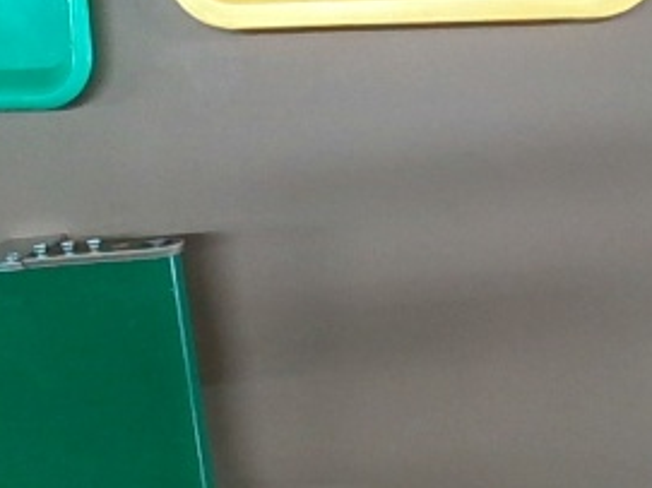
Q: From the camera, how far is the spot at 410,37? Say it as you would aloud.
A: twenty inches
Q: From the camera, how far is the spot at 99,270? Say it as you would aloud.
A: nineteen inches
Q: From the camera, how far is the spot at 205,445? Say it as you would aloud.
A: twenty-one inches
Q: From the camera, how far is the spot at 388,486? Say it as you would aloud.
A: twenty-three inches
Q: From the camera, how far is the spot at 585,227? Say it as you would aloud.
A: twenty-one inches
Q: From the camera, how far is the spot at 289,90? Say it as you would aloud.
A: twenty-one inches
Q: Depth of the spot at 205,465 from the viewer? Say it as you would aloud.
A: twenty inches
